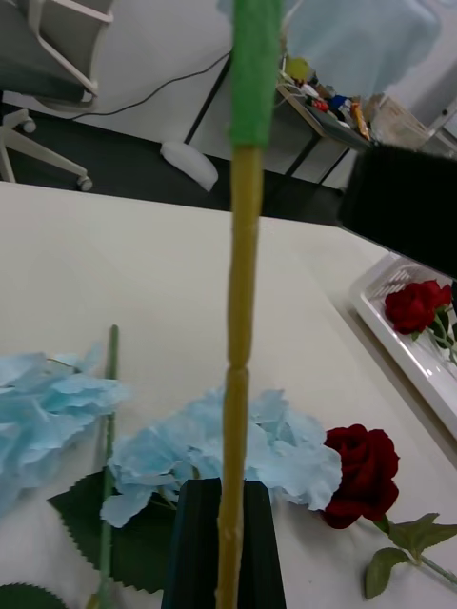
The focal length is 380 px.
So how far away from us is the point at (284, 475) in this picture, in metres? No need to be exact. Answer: Around 0.21 metres.
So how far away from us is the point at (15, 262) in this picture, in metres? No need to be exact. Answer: Around 0.32 metres.
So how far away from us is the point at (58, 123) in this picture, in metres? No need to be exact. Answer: Around 1.83 metres.
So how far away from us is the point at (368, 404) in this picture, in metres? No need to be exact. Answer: Around 0.48 metres.
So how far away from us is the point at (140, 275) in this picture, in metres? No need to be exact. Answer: Around 0.40 metres.
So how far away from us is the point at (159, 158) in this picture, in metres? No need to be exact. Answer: Around 2.16 metres.
